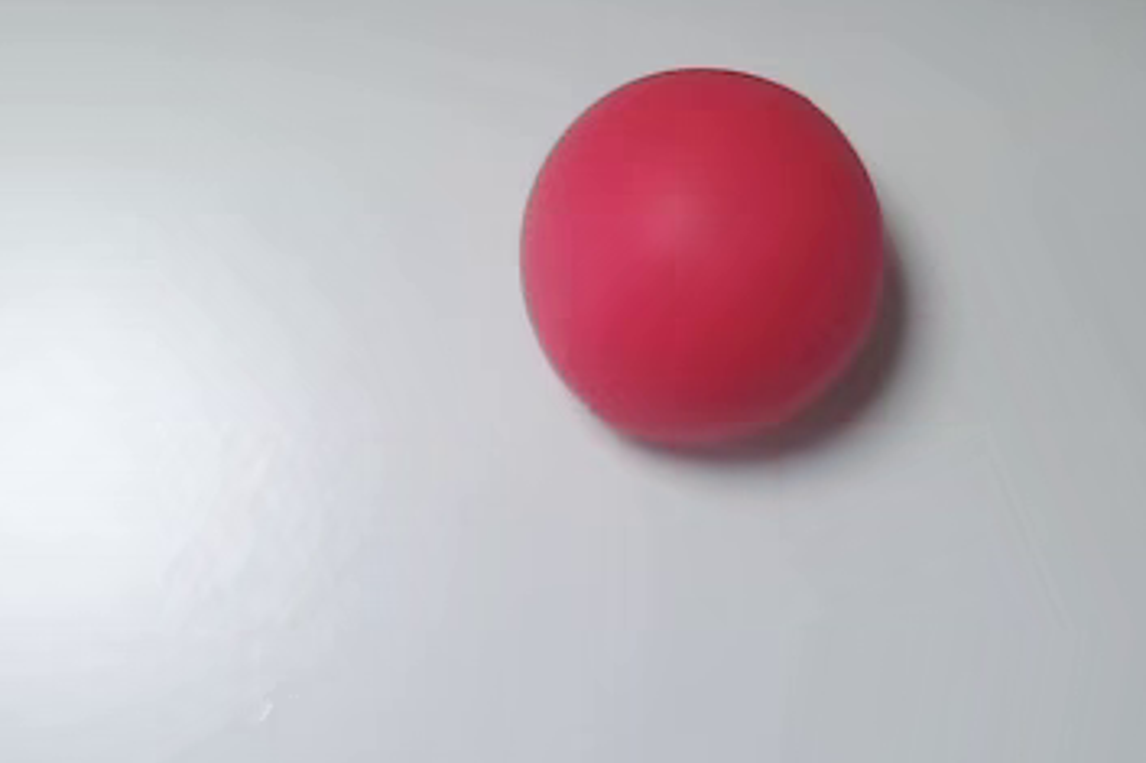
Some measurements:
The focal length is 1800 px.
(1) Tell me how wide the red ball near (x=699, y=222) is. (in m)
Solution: 0.06
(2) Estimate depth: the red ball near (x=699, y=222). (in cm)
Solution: 26
